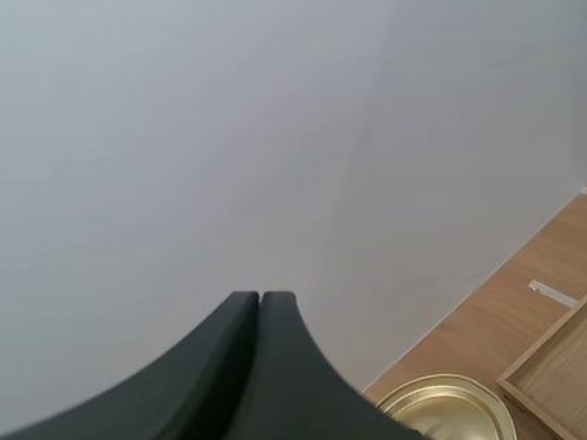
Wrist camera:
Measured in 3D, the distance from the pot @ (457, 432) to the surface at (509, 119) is 15.0 inches.
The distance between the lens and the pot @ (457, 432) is 18.2 inches.
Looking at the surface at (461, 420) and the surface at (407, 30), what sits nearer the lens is the surface at (461, 420).
